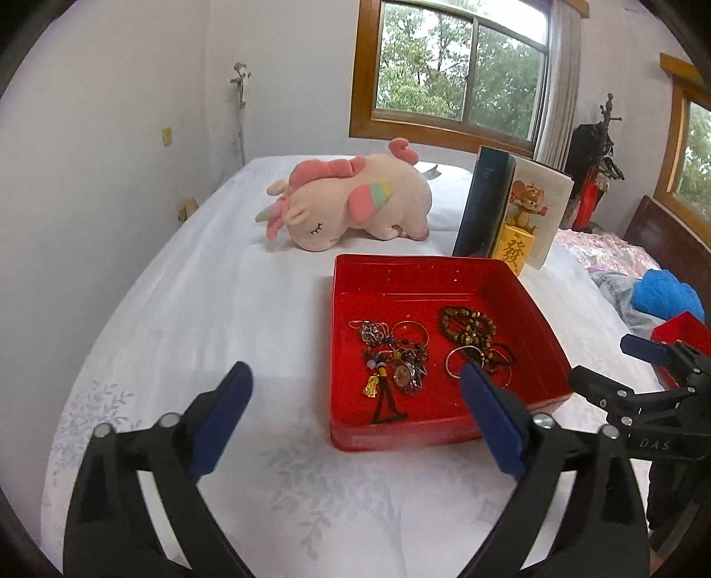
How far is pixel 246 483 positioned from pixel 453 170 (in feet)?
4.035

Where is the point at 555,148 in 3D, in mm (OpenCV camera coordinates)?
(1535, -1113, 1467)

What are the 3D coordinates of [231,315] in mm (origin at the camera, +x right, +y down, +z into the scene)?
(-171, 32, 345)

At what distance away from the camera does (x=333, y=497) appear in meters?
0.186

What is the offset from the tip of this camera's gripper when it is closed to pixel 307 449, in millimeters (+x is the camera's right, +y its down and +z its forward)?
(-45, 111, 90)

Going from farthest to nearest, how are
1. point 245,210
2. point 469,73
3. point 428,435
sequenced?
point 469,73 → point 245,210 → point 428,435

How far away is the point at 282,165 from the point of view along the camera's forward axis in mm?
940

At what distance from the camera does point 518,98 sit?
1462 mm

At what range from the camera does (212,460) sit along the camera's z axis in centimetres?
6.8

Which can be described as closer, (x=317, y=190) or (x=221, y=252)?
(x=317, y=190)

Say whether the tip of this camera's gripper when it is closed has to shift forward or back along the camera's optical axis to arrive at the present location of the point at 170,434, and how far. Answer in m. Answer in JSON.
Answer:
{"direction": "back", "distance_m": 0.072}

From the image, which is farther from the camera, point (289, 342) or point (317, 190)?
point (317, 190)

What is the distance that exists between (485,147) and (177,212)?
5.083ft

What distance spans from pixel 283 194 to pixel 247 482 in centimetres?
40.0

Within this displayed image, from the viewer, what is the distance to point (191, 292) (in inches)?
14.79

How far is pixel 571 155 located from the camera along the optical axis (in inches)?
58.89

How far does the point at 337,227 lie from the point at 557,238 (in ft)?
5.447

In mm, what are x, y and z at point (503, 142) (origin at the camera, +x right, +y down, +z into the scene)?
(1135, -1159, 1655)

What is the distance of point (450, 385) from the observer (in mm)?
281

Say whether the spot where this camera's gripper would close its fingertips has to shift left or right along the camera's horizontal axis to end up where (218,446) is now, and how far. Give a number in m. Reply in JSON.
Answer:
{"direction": "left", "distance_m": 0.047}

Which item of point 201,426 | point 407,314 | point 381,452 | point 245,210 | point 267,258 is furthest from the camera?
point 245,210

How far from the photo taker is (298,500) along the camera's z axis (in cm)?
18.1

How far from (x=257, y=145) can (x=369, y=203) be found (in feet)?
5.101

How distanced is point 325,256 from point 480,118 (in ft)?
6.430

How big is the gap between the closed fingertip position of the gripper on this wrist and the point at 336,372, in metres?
0.169

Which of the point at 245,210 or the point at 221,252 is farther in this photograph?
the point at 245,210

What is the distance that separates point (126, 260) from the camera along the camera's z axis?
89.2 cm
